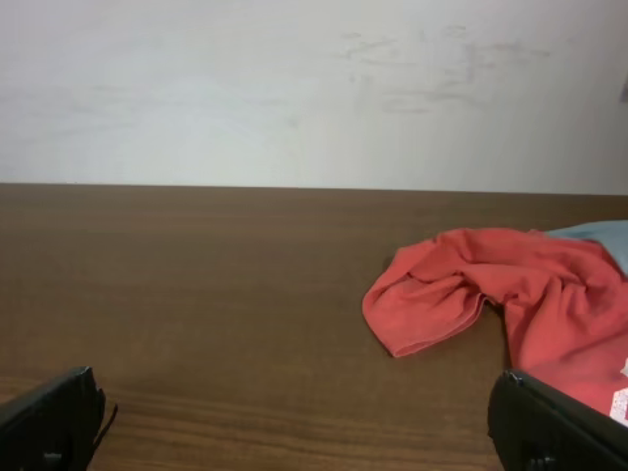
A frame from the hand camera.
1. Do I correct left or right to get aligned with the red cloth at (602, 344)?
right
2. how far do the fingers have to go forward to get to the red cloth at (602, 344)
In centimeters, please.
17.2
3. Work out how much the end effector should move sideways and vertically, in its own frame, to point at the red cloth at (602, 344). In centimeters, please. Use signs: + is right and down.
22.0, 12.6
